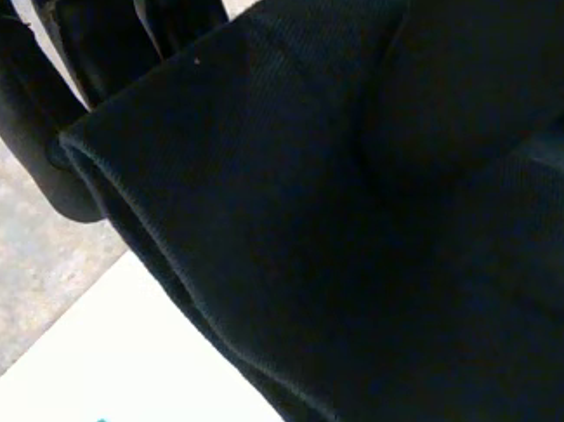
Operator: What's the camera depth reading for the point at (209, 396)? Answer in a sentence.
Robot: Relative to the camera, the point at (209, 396) sits at a depth of 18.3 inches.
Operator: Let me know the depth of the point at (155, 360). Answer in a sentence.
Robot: The camera is separated from the point at (155, 360) by 20.9 inches.
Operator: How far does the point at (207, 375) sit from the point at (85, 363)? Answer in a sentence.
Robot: In the real scene, the point at (85, 363) and the point at (207, 375) are separated by 6.1 inches, point to point.
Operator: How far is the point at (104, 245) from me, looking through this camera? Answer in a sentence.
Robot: From the viewpoint of this photo, the point at (104, 245) is 27.2 inches away.
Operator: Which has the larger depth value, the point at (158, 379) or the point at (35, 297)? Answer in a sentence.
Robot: For the point at (158, 379) versus the point at (35, 297), the deeper object is the point at (35, 297).
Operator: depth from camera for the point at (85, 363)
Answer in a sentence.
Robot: The estimated depth of the point at (85, 363) from the camera is 22.9 inches.
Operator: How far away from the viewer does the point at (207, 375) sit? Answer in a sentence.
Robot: The image puts the point at (207, 375) at a depth of 19.0 inches.
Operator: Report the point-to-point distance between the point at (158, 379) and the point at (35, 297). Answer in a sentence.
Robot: The 3D distance between the point at (158, 379) and the point at (35, 297) comes to 8.5 inches.
